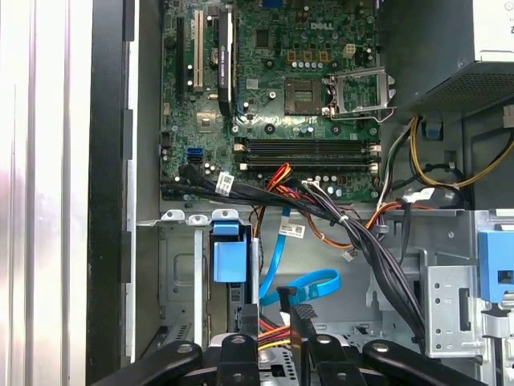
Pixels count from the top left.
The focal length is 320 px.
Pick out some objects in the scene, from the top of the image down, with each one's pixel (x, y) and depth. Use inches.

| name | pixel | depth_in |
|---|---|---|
| black RAM slot | [180, 80] | 13.8 |
| green motherboard | [246, 91] | 14.2 |
| yellow cable | [416, 163] | 13.3 |
| black RAM slot | [259, 163] | 13.4 |
| metal drive bracket | [172, 215] | 8.2 |
| blue plastic latch | [495, 248] | 8.1 |
| blue plastic latch | [230, 257] | 8.3 |
| metal drive bracket | [199, 273] | 8.3 |
| metal drive bracket | [454, 325] | 8.3 |

